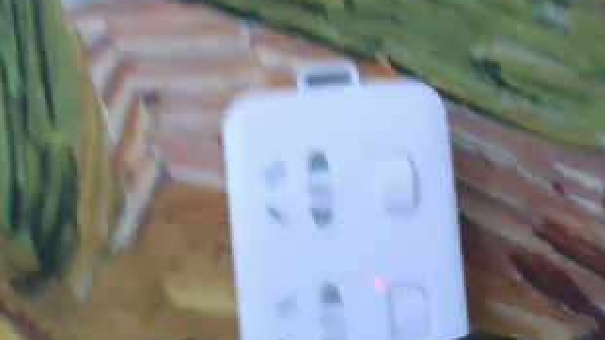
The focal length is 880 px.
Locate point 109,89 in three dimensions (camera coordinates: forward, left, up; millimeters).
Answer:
(312, 67, 28)

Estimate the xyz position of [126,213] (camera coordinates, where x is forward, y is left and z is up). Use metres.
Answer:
(0.315, 0.061, -0.015)

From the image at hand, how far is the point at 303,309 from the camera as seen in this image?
0.926 feet

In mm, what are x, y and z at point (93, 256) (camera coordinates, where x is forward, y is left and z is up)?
(316, 72, -30)

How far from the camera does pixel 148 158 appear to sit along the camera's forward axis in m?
0.31

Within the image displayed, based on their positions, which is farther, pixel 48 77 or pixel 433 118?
pixel 48 77

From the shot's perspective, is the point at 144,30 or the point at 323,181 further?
the point at 144,30

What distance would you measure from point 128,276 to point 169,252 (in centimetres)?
1.6

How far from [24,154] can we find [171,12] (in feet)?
0.23

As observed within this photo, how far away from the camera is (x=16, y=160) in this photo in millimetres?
315

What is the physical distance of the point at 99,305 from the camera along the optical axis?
0.32 meters

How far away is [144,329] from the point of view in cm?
31.7

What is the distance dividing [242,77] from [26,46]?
0.08 m

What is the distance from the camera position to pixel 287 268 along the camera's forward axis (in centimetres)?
28.1

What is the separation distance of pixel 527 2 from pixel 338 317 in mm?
127

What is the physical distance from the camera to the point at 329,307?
0.28 metres

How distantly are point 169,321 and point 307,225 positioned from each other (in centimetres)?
6.9

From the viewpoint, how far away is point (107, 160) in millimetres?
314

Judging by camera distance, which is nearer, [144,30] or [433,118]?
[433,118]

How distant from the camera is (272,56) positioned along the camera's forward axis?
1.017 ft

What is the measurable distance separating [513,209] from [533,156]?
0.065 feet
